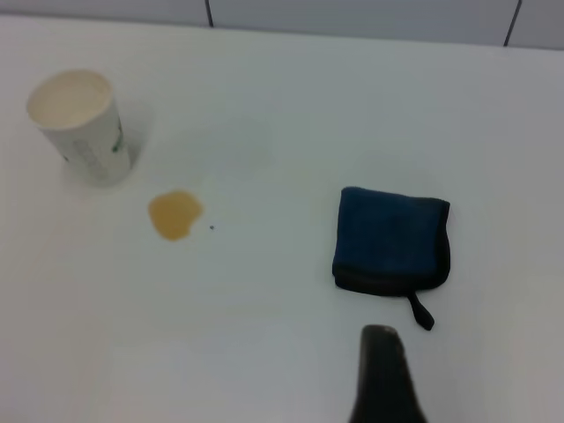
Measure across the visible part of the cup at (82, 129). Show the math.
True size ~ 7.6 cm
Edges: (58, 150), (115, 102)
Apparent size = sqrt((115 - 58)**2 + (150 - 102)**2) = 75 px
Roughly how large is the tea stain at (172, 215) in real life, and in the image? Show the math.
True size ~ 5.6 cm
Edges: (157, 231), (191, 196)
Apparent size = sqrt((191 - 157)**2 + (231 - 196)**2) = 49 px
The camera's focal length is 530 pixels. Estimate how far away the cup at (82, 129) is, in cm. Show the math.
Distance from the camera = focal length * true size / apparent size = 530 * 7.6 / 75 = 53.7 cm
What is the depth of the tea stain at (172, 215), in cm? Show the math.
Distance from the camera = focal length * true size / apparent size = 530 * 5.6 / 49 = 60.6 cm
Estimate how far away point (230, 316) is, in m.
0.523
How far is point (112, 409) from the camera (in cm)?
48.0
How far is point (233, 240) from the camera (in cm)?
57.2
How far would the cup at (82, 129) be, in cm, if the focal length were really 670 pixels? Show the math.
Distance from the camera = focal length * true size / apparent size = 670 * 7.6 / 75 = 67.9 cm
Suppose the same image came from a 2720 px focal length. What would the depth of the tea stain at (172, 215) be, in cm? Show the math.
Distance from the camera = focal length * true size / apparent size = 2720 * 5.6 / 49 = 310.9 cm
